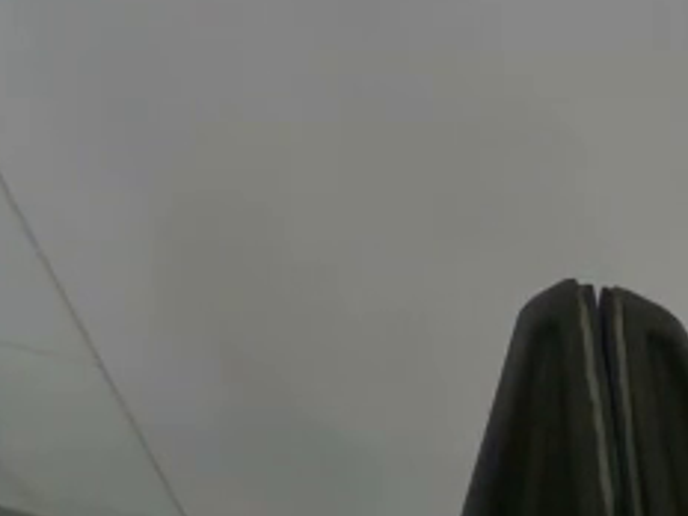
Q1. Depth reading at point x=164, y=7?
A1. approximately 14.7in

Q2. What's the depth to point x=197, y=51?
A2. approximately 15.0in

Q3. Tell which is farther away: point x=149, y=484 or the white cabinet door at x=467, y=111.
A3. point x=149, y=484

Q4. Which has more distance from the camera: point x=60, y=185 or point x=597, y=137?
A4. point x=60, y=185

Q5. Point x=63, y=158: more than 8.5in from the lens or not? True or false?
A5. true

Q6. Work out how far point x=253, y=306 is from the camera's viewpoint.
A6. approximately 19.2in

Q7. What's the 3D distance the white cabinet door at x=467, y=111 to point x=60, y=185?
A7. approximately 7.9in

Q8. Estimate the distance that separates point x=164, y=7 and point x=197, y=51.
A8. approximately 0.7in

